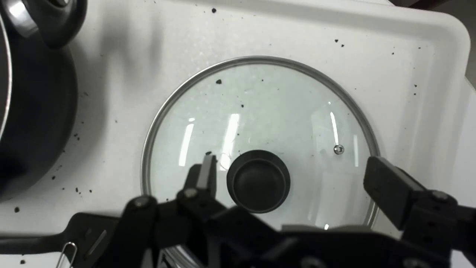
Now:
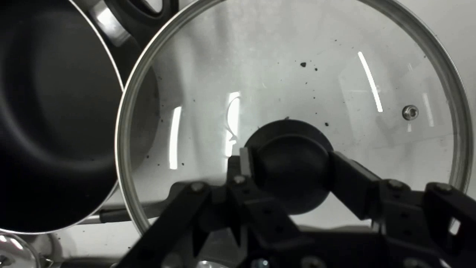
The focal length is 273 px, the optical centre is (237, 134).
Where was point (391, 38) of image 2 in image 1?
[314, 85]
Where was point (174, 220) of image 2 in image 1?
on the gripper
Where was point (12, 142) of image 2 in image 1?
out of view
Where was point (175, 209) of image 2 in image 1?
on the gripper
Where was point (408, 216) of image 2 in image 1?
on the gripper
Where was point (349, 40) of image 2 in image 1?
[275, 81]
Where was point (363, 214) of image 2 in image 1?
on the gripper
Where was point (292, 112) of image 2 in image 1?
[216, 146]
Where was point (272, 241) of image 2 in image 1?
on the gripper
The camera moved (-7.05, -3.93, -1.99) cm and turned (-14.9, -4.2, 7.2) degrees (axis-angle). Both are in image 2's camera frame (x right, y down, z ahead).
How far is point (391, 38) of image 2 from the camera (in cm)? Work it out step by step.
Same point in image 1: (314, 85)
Lens distortion: small
Without the rotation = (314, 85) rotated by (14.9, 4.2, -7.2) degrees = (332, -8)
Parallax in x = 332 - 391 = -59 px
Pixels from centre = 332 - 237 = 95 px
Depth = (focal length × move right - pixels from centre × move ahead) / parallax = (273 × (-7.05) - 95 × (-1.99)) / (-59) = (-1924.65 - (-189.05)) / (-59) = -1735.6 / (-59) = 29.4 cm
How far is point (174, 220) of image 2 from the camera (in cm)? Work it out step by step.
Same point in image 1: it moves with the camera, so can't triangulate
Depth by eye ≈ 9.7 cm
